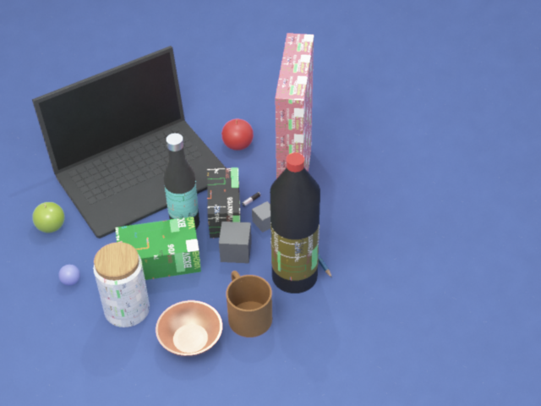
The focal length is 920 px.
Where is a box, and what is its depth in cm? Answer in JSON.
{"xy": [164, 246], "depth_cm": 173.5}
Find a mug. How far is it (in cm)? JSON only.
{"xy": [248, 298], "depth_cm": 171.4}
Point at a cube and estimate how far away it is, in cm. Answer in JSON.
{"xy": [262, 216], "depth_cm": 182.1}
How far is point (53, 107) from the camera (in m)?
1.855
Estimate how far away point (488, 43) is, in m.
2.251
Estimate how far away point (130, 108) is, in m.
1.960
